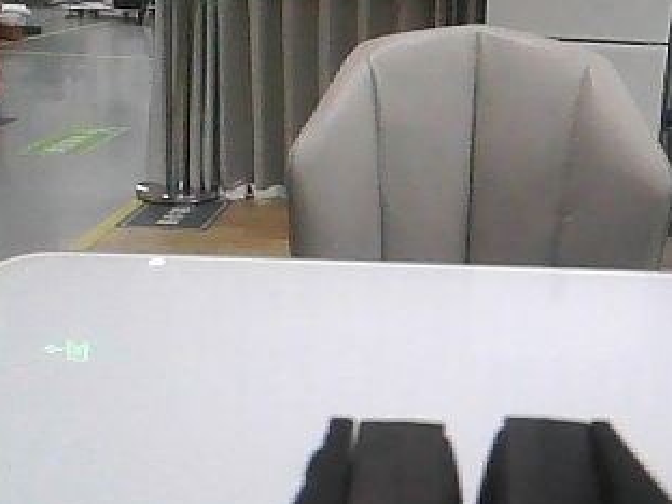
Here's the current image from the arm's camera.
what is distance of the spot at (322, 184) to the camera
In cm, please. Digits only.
131.0
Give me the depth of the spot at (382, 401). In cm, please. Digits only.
65.1
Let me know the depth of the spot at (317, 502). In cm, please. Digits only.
9.7
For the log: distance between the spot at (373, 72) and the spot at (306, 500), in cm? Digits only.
130.7
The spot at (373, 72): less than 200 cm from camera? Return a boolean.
true
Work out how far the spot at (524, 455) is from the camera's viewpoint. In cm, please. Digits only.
10.3
